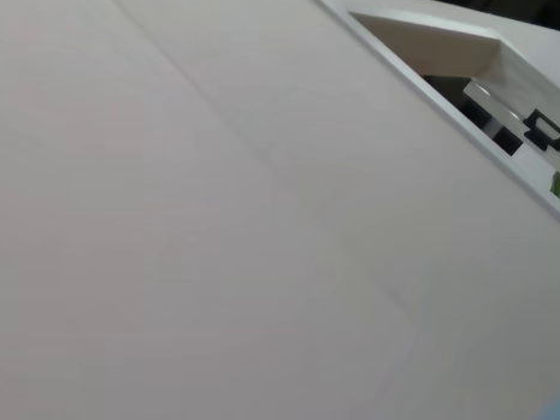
Okay, the spot at x=160, y=219 versus the spot at x=31, y=358: which one's closer to the camera? Format: JSON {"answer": "spot at x=31, y=358"}
Okay, the spot at x=228, y=9 versus the spot at x=405, y=75: which one's closer to the camera? Format: JSON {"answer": "spot at x=228, y=9"}
Okay, the spot at x=154, y=354 versus the spot at x=353, y=365: which one's closer to the camera? Format: JSON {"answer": "spot at x=154, y=354"}
How far is the spot at x=405, y=75 to the spot at x=353, y=365, in centimetres? Format: JSON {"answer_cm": 83.6}
What distance is the spot at x=249, y=27 from the camera at, in centimetres? Format: JSON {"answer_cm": 116.9}
